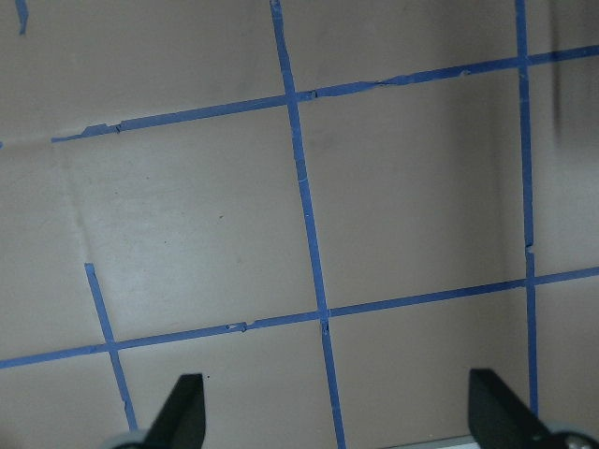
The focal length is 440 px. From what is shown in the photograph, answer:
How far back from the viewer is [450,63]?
17.26 inches

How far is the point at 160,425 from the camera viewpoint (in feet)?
0.37

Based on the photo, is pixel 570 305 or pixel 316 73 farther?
pixel 570 305

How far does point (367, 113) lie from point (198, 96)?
0.17 meters

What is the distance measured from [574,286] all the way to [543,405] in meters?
0.16

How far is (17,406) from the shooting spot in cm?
51.7

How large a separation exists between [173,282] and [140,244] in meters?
0.06

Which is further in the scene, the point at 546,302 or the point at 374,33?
the point at 546,302

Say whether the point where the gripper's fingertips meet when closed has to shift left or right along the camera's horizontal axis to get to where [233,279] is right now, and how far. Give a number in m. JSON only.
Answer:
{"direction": "left", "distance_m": 0.088}

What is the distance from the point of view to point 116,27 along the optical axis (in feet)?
1.39

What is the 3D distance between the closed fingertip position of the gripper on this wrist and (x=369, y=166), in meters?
0.33

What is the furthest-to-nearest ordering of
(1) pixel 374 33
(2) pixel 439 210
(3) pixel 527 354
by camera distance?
(3) pixel 527 354
(2) pixel 439 210
(1) pixel 374 33

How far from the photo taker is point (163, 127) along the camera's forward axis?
44.7cm

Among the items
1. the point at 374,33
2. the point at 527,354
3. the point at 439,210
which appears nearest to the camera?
the point at 374,33

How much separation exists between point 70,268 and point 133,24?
26.6 cm

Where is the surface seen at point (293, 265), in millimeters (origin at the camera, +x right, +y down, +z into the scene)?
(-9, 45, 484)

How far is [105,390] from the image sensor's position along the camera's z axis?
0.52m

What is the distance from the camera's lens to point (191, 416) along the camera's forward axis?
130mm

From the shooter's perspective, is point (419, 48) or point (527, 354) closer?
point (419, 48)

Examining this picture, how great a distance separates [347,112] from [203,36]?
16.1cm

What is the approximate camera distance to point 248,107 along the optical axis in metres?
0.44

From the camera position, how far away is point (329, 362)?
20.18 inches

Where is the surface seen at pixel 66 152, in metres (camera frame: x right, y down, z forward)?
(-0.243, -0.074, 0.450)

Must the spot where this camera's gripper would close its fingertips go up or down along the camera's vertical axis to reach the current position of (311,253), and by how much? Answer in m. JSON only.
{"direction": "up", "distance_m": 0.025}

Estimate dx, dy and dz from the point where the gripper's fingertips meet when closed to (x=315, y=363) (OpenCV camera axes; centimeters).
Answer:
(0.5, 10.6, 35.3)

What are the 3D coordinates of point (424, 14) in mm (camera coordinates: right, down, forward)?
(121, -207, 427)

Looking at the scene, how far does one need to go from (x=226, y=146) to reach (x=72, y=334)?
0.920 ft
